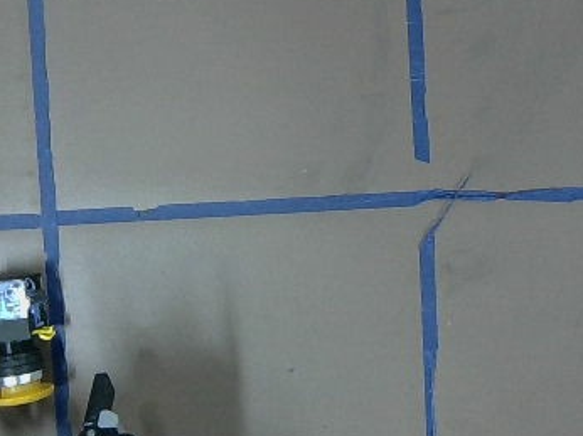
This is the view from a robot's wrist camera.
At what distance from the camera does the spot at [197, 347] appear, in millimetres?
524mm
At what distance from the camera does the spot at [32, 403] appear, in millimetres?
535mm
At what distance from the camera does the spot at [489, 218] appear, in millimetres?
504mm
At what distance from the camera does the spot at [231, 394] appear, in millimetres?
526mm
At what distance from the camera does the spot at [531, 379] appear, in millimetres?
513mm
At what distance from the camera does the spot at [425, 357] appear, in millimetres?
516mm
